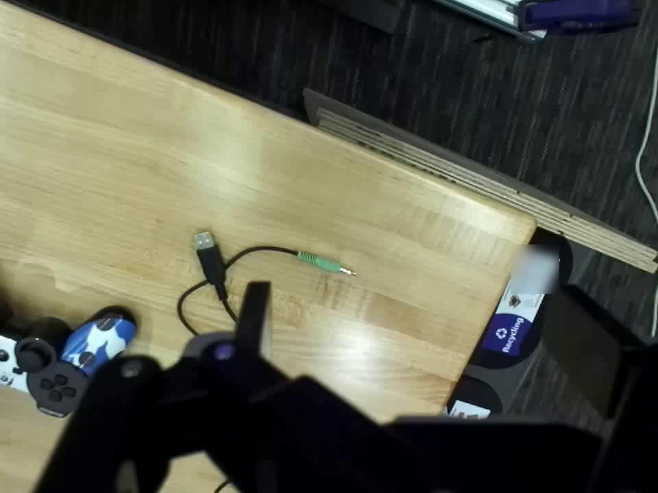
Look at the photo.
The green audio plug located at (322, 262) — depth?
39.6 cm
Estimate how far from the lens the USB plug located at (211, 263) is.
38.0 cm
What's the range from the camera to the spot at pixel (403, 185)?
39.2 cm
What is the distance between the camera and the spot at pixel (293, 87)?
131.2 cm
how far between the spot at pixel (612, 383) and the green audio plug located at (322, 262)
28.0 cm
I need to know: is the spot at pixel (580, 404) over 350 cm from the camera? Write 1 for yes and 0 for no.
0
